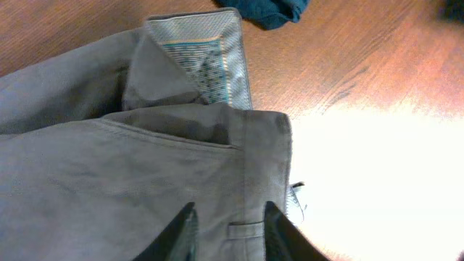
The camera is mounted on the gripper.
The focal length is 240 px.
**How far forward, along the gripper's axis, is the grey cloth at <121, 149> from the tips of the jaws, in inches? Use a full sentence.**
The approach-axis offset between the TCP and the grey cloth at <121, 149> is 2.2 in.

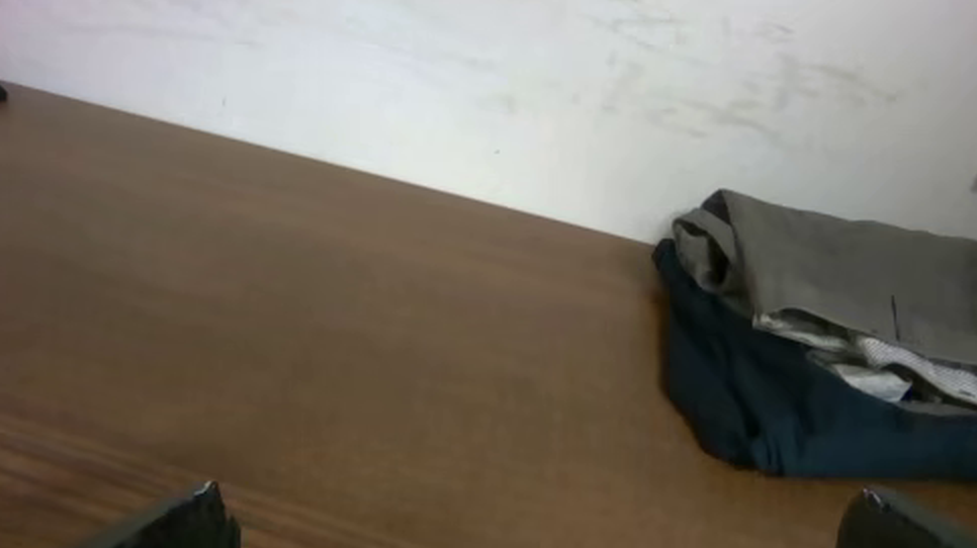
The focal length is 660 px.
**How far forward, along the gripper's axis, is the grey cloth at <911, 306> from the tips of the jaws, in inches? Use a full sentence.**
The approach-axis offset between the TCP and the grey cloth at <911, 306> is 12.2 in.

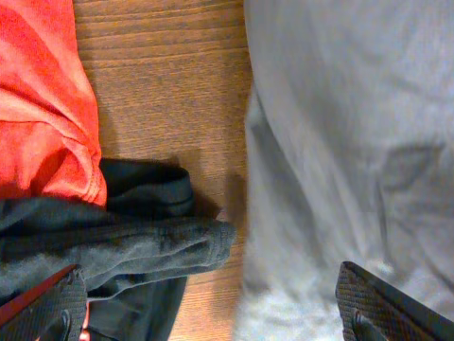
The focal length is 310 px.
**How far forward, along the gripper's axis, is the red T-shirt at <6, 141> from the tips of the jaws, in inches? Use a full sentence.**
The approach-axis offset between the TCP and the red T-shirt at <6, 141> is 3.8 in.

